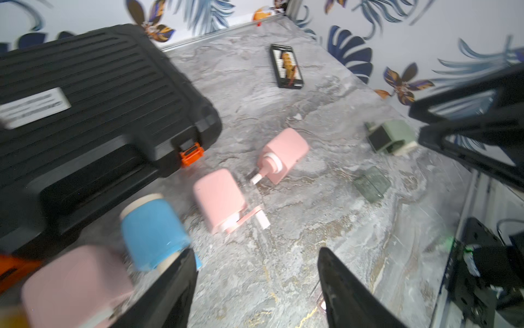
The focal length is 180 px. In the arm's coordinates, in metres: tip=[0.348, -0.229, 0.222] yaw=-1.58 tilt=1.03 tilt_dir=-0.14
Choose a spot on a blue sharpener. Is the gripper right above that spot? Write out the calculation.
Blue sharpener: at (153, 230)
Where the gripper would land: (227, 268)
Error right in the image ~ -0.089 m
Error up in the image ~ 0.031 m
Image right, in the arm's axes = (cos(yaw), sin(yaw)) = (cos(-1.58), sin(-1.58)) = (-0.009, -1.000)
Image up, in the arm's axes = (-sin(yaw), cos(yaw)) = (1.000, -0.009)
Move = error right * image right + error up * image up = -0.089 * (-0.009, -1.000) + 0.031 * (1.000, -0.009) = (0.032, 0.089) m
Target = tip + move = (0.348, -0.229) + (0.032, 0.089) = (0.380, -0.140) m
Length of the move = sqrt(0.032**2 + 0.089**2) = 0.095 m
Lined up (within 0.02 m)? 0.095 >= 0.02, so no
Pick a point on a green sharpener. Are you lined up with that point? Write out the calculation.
Green sharpener: at (392, 135)
Where the gripper would land: (227, 268)
Error right in the image ~ 0.337 m
Error up in the image ~ 0.237 m
Image right, in the arm's axes = (cos(yaw), sin(yaw)) = (cos(-1.58), sin(-1.58)) = (-0.009, -1.000)
Image up, in the arm's axes = (-sin(yaw), cos(yaw)) = (1.000, -0.009)
Move = error right * image right + error up * image up = 0.337 * (-0.009, -1.000) + 0.237 * (1.000, -0.009) = (0.234, -0.339) m
Target = tip + move = (0.348, -0.229) + (0.234, -0.339) = (0.582, -0.568) m
Length of the move = sqrt(0.234**2 + (-0.339)**2) = 0.412 m
Lined up (within 0.02 m)? 0.412 >= 0.02, so no
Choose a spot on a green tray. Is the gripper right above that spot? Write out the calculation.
Green tray: at (372, 183)
Where the gripper would land: (227, 268)
Error right in the image ~ 0.301 m
Error up in the image ~ 0.151 m
Image right, in the arm's axes = (cos(yaw), sin(yaw)) = (cos(-1.58), sin(-1.58)) = (-0.009, -1.000)
Image up, in the arm's axes = (-sin(yaw), cos(yaw)) = (1.000, -0.009)
Move = error right * image right + error up * image up = 0.301 * (-0.009, -1.000) + 0.151 * (1.000, -0.009) = (0.148, -0.302) m
Target = tip + move = (0.348, -0.229) + (0.148, -0.302) = (0.496, -0.531) m
Length of the move = sqrt(0.148**2 + (-0.302)**2) = 0.336 m
Lined up (within 0.02 m)? 0.336 >= 0.02, so no
